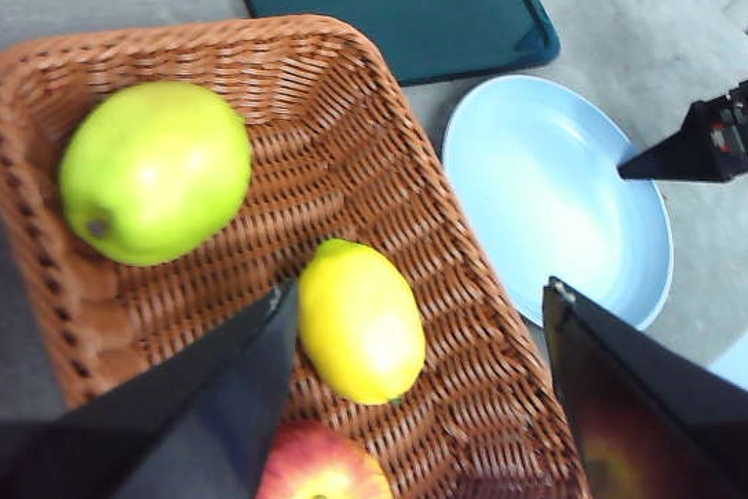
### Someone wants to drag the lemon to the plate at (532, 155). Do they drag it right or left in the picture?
right

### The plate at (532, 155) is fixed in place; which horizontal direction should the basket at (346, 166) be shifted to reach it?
right

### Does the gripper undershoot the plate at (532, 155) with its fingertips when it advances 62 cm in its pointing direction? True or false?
False

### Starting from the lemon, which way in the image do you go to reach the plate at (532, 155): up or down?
up

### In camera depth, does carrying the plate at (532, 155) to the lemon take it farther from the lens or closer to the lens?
closer

